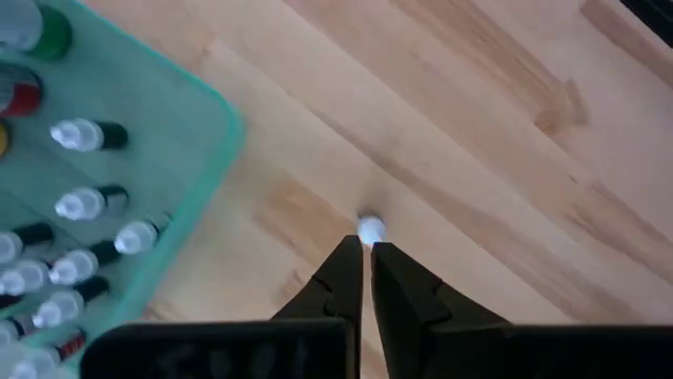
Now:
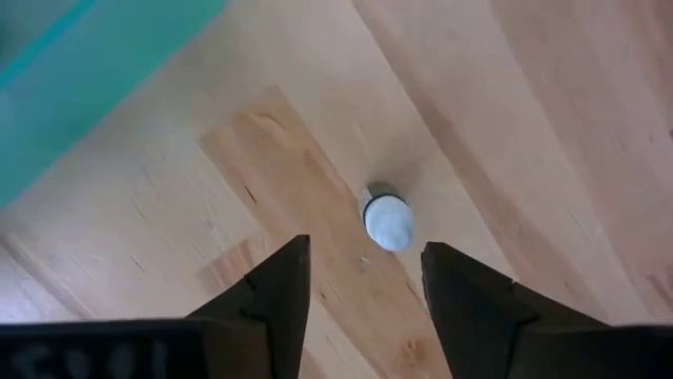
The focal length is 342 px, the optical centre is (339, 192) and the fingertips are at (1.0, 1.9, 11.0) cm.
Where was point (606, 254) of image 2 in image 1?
[529, 210]
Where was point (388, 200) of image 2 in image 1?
[368, 219]
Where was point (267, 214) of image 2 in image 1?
[303, 251]
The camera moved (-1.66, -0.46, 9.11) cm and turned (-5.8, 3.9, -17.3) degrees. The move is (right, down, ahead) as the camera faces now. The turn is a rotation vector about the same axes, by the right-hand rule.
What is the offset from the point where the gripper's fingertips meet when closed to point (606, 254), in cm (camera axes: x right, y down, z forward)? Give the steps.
In image 1: (529, 210)
Lens distortion: small
Without the rotation = (529, 210) rotated by (5.8, -3.9, 17.3) degrees = (490, 226)
Disparity in x = 490 - 606 = -116 px
Pixels from centre = 490 - 339 = 151 px
Depth = (focal length * move right - pixels from centre * move ahead) / disparity = (342 * (-1.66) - 151 * 9.11) / (-116) = (-567.72 - 1375.61) / (-116) = -1943.33 / (-116) = 16.8 cm
Right of the camera ≈ 13.3 cm
Down from the camera ≈ 3.1 cm
Offset = (right, down, depth) - fingertips = (13.3, 3.1, 16.8) - (1.0, 1.9, 11.0) = (12.3, 1.2, 5.8) cm
Would the fingertips close on that exact spot? no
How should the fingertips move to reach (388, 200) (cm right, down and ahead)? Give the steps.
In image 1: (368, 219)
Lens distortion: small
Without the rotation = (368, 219) rotated by (5.8, -3.9, 17.3) degrees = (341, 189)
Disparity in x = 341 - 388 = -47 px
Pixels from centre = 341 - 339 = 2 px
Depth = (focal length * move right - pixels from centre * move ahead) / disparity = (342 * (-1.66) - 2 * 9.11) / (-47) = (-567.72 - 18.22) / (-47) = -585.94 / (-47) = 12.5 cm
Right of the camera = (x - centre x) * depth / focal length = (388 - 339) * 12.5 / 342 = 1.8 cm
Down from the camera = (y - centre y) * depth / focal length = (200 - 192) * 12.5 / 342 = 0.3 cm
Offset = (right, down, depth) - fingertips = (1.8, 0.3, 12.5) - (1.0, 1.9, 11.0) = (0.8, -1.6, 1.5) cm
Would the fingertips close on that exact spot? no
